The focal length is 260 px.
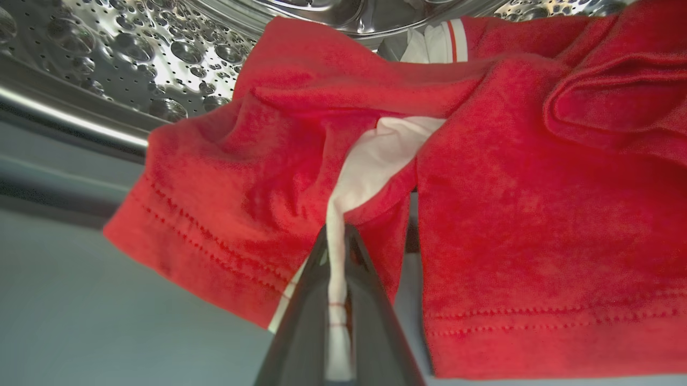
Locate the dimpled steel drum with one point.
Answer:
(133, 47)

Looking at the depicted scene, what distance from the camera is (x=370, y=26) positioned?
1.085 ft

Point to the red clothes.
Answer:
[510, 215]

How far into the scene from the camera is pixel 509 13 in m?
0.282
